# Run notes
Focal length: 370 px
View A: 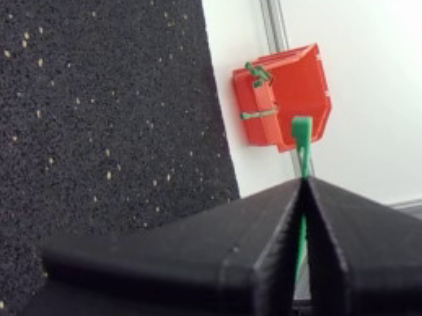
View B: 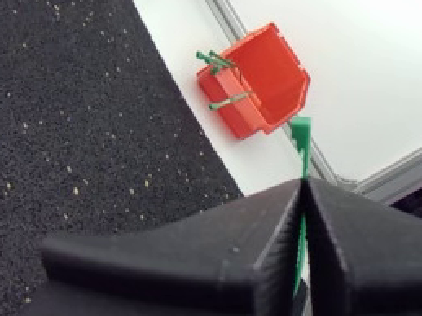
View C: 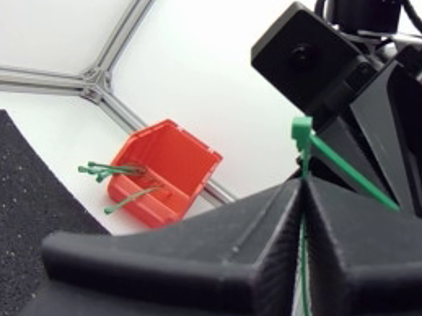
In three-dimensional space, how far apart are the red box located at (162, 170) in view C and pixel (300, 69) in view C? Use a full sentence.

The direct distance between the red box located at (162, 170) in view C and pixel (300, 69) in view C works out to 63.2 centimetres.

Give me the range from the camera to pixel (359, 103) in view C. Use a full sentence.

The camera sees pixel (359, 103) in view C at a depth of 15.6 centimetres.

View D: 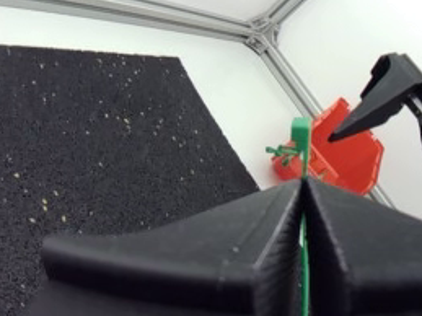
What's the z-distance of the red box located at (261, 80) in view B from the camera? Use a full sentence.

Looking through the camera, the red box located at (261, 80) in view B is about 74.5 centimetres away.

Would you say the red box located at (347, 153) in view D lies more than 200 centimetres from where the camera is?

No

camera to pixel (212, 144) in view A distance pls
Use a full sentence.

The distance between the camera and pixel (212, 144) in view A comes out to 49.7 centimetres.

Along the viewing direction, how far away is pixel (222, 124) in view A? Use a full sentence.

Measured from the camera, pixel (222, 124) in view A is 53.2 centimetres away.

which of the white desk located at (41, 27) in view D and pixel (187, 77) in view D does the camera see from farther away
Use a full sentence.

Checking the white desk located at (41, 27) in view D against pixel (187, 77) in view D, the farther from the camera turns out to be pixel (187, 77) in view D.

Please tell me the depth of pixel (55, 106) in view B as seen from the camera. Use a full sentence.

By my estimate, pixel (55, 106) in view B is 31.9 centimetres from the camera.

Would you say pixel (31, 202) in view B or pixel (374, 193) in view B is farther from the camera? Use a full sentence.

Of pixel (31, 202) in view B and pixel (374, 193) in view B, the one sitting further away is pixel (374, 193) in view B.

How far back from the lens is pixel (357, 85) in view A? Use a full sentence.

The estimated depth of pixel (357, 85) in view A from the camera is 80.0 centimetres.

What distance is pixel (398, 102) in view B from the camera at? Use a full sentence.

The estimated depth of pixel (398, 102) in view B from the camera is 74.9 centimetres.

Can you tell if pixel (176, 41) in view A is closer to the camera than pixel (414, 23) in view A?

Yes

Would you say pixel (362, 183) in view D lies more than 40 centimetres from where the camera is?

Yes

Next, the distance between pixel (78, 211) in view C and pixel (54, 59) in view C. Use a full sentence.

Pixel (54, 59) in view C lies at a distance from pixel (78, 211) in view C of about 44.9 centimetres.

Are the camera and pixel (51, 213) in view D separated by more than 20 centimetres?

Yes

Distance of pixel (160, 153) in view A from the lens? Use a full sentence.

Pixel (160, 153) in view A sits 38.8 centimetres from the camera.

